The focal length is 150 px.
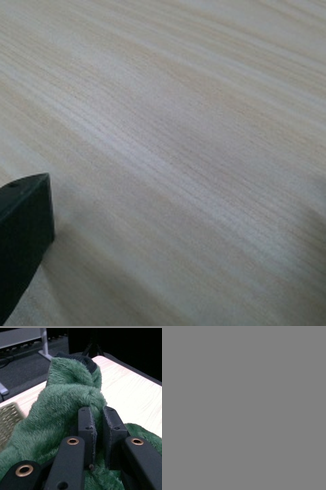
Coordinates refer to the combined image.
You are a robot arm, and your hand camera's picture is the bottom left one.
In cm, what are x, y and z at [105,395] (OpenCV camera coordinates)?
(9.3, -5.2, 55.3)

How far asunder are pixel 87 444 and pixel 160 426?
47.1 centimetres

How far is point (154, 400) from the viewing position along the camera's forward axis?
0.556 metres

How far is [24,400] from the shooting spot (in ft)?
1.626

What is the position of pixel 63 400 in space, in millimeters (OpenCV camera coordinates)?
(-13, -6, 113)

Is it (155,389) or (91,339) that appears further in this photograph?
(91,339)

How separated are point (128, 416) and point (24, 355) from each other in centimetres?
186.6

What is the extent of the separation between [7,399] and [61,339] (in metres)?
1.462

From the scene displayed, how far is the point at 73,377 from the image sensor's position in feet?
0.478

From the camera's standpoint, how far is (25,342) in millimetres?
2087

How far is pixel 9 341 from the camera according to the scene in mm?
1610

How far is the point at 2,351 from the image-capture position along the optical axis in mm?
1928

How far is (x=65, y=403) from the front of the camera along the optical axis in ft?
0.372

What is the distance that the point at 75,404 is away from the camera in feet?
0.374

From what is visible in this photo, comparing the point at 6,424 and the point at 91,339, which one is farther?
the point at 91,339

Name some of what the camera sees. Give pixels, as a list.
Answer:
- green cloth [64, 392]

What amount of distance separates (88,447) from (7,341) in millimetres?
1871

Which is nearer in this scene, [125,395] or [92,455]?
[92,455]
